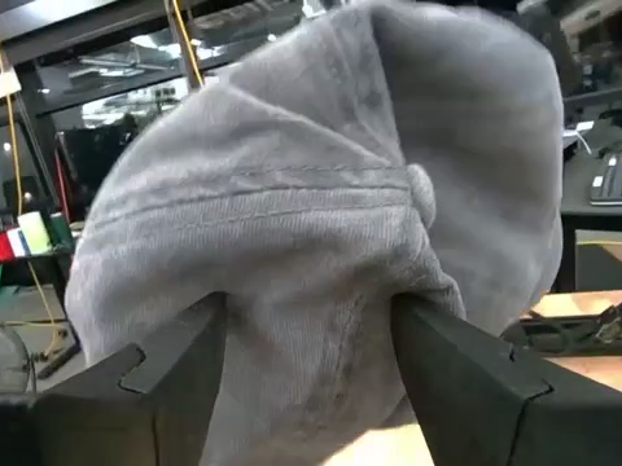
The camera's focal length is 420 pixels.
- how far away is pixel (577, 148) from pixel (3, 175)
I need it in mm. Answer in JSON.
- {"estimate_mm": 4192}
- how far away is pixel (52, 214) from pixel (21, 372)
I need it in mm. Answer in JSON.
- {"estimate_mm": 896}
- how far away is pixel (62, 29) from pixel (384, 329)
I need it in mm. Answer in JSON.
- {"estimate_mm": 3847}
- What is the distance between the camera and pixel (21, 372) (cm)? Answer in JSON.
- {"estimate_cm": 213.1}
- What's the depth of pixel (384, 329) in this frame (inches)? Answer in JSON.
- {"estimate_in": 4.2}
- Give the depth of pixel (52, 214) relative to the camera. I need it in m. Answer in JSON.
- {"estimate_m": 2.340}
